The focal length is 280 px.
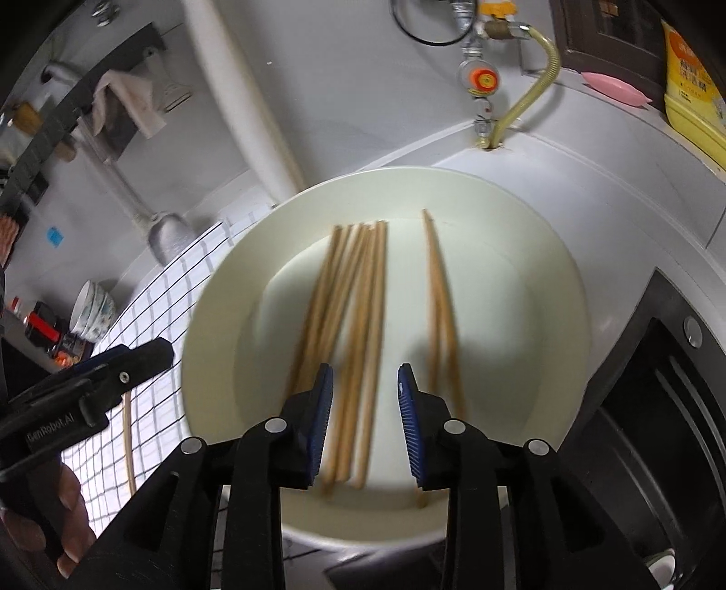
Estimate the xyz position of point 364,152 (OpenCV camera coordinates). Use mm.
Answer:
(0, -199, 316)

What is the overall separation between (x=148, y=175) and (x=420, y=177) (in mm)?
493

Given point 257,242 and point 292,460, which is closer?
point 292,460

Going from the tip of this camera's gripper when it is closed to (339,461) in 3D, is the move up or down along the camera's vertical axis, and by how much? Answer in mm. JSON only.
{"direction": "down", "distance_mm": 66}

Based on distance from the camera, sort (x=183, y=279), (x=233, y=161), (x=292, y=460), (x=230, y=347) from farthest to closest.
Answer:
(x=233, y=161) → (x=183, y=279) → (x=230, y=347) → (x=292, y=460)

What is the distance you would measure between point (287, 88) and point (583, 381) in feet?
1.119

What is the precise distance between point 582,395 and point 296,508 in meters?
0.169

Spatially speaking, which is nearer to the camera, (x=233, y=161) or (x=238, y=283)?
(x=238, y=283)

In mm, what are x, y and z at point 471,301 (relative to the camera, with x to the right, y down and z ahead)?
(83, -6, 207)

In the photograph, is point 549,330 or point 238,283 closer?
point 549,330

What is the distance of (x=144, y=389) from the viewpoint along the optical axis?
294 millimetres

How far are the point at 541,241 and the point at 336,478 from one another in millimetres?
217

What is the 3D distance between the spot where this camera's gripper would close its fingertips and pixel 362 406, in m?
0.067

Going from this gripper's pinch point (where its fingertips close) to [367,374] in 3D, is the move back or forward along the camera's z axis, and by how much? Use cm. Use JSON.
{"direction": "forward", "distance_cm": 7.1}

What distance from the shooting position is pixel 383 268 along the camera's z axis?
247 millimetres

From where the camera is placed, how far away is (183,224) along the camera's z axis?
0.404 m

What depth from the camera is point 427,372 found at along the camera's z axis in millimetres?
188

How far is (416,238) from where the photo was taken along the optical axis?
10.04 inches

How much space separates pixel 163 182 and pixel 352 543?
596 mm

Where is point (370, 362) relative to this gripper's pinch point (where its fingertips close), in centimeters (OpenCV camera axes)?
(0.3, 0.3, 7.5)

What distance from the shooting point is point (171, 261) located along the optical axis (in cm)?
40.0

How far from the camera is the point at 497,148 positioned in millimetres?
357

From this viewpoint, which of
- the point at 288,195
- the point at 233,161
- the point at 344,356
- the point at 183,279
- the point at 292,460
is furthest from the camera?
the point at 233,161

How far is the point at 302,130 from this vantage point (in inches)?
10.13

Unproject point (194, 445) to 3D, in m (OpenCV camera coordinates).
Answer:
(-0.050, 0.040, 0.063)

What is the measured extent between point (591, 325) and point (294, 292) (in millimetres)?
284

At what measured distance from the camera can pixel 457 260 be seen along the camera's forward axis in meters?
0.231
